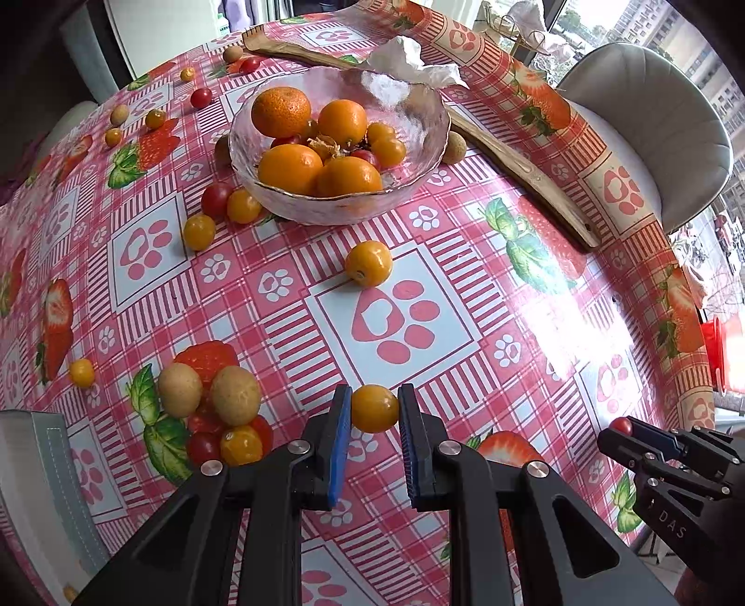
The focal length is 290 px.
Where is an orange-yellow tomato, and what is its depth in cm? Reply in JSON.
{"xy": [368, 264], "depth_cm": 13.9}
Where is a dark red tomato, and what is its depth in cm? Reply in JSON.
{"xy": [203, 447], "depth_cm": 11.2}
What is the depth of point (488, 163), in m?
0.19
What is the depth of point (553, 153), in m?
0.20
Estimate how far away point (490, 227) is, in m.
0.18
